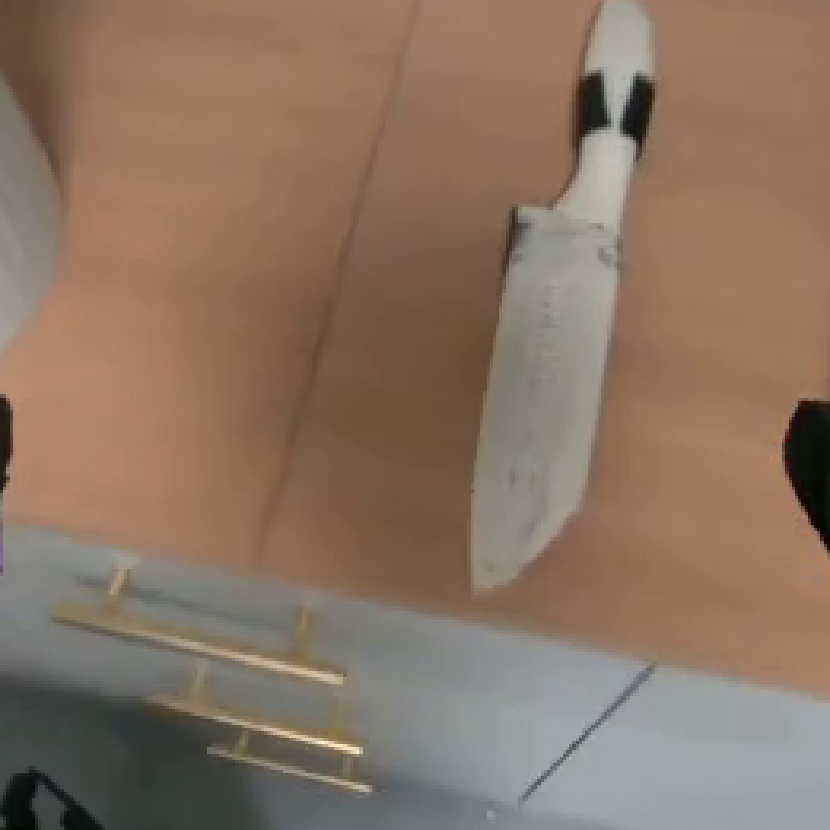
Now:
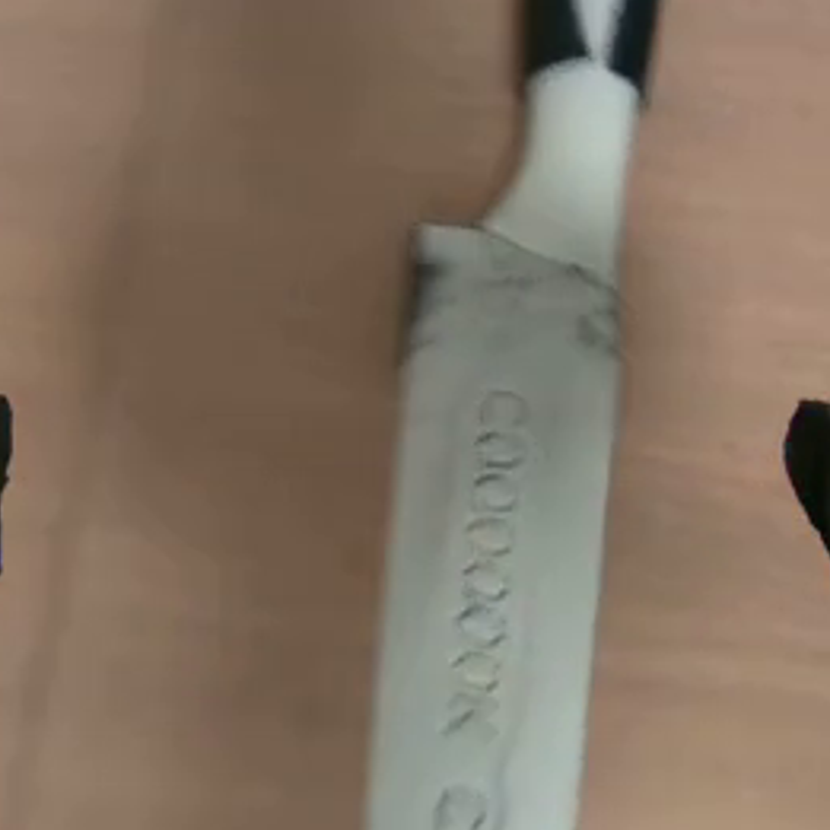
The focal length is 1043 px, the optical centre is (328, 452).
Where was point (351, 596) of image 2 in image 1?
[466, 392]
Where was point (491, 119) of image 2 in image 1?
[559, 163]
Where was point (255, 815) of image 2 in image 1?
[408, 494]
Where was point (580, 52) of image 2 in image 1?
[606, 122]
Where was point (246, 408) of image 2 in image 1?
[413, 298]
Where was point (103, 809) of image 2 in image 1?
[324, 486]
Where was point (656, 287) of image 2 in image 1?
[648, 250]
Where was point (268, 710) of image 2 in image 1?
[418, 444]
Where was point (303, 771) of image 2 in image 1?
[435, 475]
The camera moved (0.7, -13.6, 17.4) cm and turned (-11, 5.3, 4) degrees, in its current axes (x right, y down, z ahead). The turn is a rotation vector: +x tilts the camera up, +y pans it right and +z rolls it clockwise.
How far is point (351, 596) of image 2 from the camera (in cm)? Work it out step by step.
Same point in image 1: (466, 392)
Lens distortion: small
Corrected for the turn = (466, 392) rotated by (11, -5.3, -4) degrees = (360, 181)
Parallax in y = 181 - 596 = -415 px
Pixels from centre = 181 - 452 = -271 px
Depth = (focal length × move down - pixels from centre × move ahead) / parallax = (1043 × (-13.6) - (-271) × 17.4) / (-415) = (-14184.8 - (-4715.4)) / (-415) = -9469.4 / (-415) = 22.8 cm
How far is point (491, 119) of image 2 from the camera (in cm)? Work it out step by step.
Same point in image 1: (559, 163)
Lens distortion: small
Corrected for the turn = (559, 163) rotated by (11, -5.3, -4) degrees = (444, -74)
Parallax in y = -74 - 119 = -193 px
Pixels from centre = -74 - 452 = -526 px
Depth = (focal length × move down - pixels from centre × move ahead) / parallax = (1043 × (-13.6) - (-526) × 17.4) / (-193) = (-14184.8 - (-9152.4)) / (-193) = -5032.4 / (-193) = 26.1 cm
